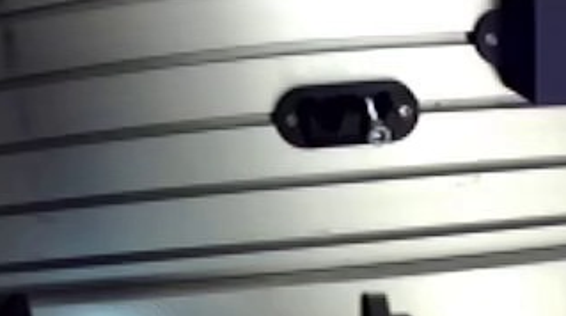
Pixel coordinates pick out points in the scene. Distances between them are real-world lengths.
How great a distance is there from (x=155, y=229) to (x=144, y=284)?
48 millimetres

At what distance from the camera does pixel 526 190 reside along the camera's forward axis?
51.5 centimetres

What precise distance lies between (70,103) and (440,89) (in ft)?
0.902

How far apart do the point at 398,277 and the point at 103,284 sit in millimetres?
237

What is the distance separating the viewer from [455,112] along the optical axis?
49.8 cm

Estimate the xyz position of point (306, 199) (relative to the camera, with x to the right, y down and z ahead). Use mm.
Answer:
(18, 32, 516)

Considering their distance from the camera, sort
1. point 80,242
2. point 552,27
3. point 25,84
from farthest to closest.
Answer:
point 80,242, point 25,84, point 552,27

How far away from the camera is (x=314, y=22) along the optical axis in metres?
0.478

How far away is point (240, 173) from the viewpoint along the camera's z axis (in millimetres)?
509

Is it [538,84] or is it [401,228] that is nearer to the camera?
[538,84]

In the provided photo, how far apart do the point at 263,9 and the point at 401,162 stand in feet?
0.504

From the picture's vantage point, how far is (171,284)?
0.531 m

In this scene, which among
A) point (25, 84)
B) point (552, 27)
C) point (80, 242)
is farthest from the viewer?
point (80, 242)

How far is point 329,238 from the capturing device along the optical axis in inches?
20.79

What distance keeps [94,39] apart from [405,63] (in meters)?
0.226

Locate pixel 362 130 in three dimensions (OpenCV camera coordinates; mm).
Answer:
(56, -19, 476)

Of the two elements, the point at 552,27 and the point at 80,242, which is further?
the point at 80,242

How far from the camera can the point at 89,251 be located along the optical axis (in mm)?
525

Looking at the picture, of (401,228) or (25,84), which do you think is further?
(401,228)

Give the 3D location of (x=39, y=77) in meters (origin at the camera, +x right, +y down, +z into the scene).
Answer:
(-0.183, -0.064, 0.489)

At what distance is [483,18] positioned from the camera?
472mm

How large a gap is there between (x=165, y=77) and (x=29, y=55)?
4.19 inches

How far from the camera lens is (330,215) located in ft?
1.704
